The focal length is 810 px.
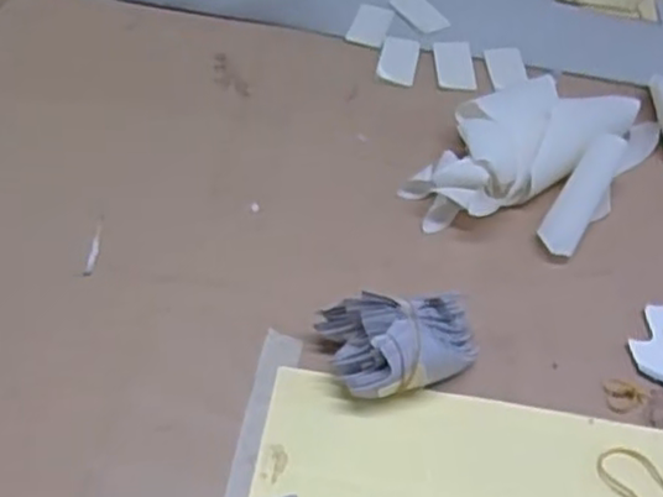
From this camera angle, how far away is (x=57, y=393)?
0.469m

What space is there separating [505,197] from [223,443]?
0.245 metres

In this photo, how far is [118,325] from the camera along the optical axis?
498mm

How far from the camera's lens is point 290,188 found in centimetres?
57.3

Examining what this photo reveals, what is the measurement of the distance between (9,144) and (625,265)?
437mm

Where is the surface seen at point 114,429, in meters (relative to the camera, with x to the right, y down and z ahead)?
(-0.122, 0.102, 0.458)

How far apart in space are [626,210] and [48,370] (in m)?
0.400

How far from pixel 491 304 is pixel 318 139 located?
0.601 feet

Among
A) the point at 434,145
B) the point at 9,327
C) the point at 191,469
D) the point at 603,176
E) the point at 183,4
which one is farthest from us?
the point at 183,4

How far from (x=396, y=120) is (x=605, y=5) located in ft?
0.836

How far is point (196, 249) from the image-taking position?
0.534m

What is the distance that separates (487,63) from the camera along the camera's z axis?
0.669m

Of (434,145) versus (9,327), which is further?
(434,145)

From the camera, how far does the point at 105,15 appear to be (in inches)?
26.41

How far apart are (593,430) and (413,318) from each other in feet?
0.415

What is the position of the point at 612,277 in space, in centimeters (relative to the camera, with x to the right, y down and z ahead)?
(18.8, 1.9, 54.3)

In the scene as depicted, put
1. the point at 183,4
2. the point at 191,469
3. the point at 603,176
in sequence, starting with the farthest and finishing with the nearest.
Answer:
1. the point at 183,4
2. the point at 603,176
3. the point at 191,469

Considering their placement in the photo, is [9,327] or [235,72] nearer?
[9,327]

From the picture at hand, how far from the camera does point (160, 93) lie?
0.622 m

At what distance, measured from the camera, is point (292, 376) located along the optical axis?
19.00 inches

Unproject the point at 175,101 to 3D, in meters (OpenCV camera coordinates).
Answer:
(-0.119, -0.111, 0.618)

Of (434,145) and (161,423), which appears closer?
(161,423)

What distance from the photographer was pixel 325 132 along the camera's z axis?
612 mm
